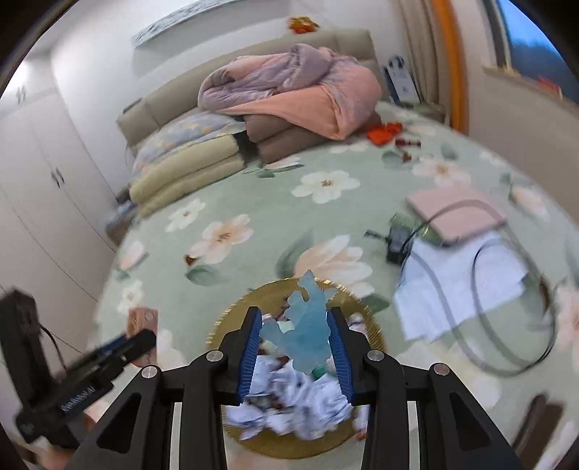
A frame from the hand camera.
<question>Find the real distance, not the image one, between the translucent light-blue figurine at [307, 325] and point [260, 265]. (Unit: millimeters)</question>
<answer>397 mm</answer>
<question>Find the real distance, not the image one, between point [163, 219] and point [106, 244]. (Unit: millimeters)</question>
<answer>1009 mm</answer>
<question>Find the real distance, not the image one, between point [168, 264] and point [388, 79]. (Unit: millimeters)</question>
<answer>1973 mm</answer>
